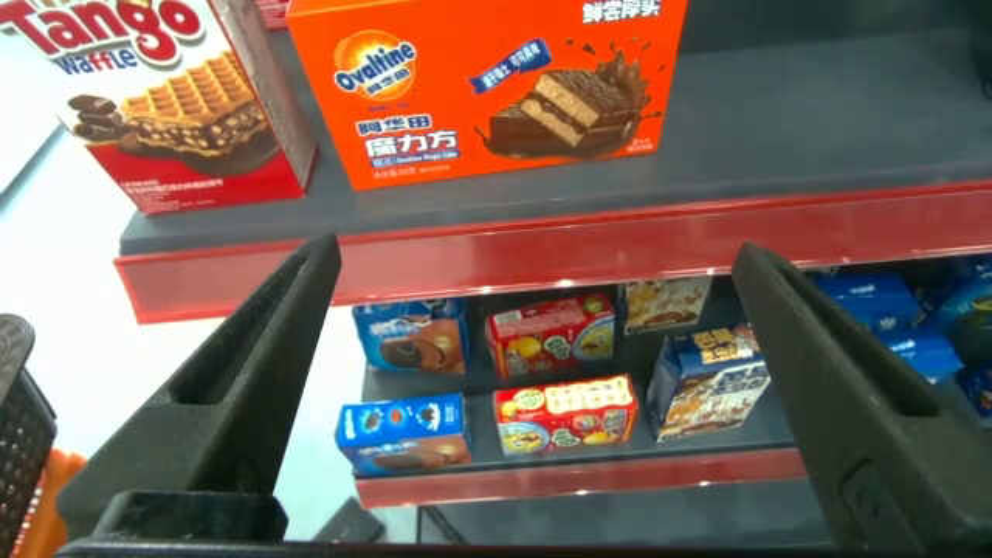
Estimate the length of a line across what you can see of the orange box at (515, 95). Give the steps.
Physical size: about 14.7 cm
Edges: (315, 95), (667, 95)
Size in the image = 667 - 315 = 352 px
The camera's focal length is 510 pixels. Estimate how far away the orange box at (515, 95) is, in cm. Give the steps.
Distance from the camera = focal length * physical size / size in the image = 510 * 14.7 / 352 = 21.3 cm
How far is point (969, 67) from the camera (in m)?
0.262
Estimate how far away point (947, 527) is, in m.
0.066
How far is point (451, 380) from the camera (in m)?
0.552
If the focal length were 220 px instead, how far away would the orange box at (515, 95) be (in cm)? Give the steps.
Distance from the camera = focal length * physical size / size in the image = 220 * 14.7 / 352 = 9.2 cm
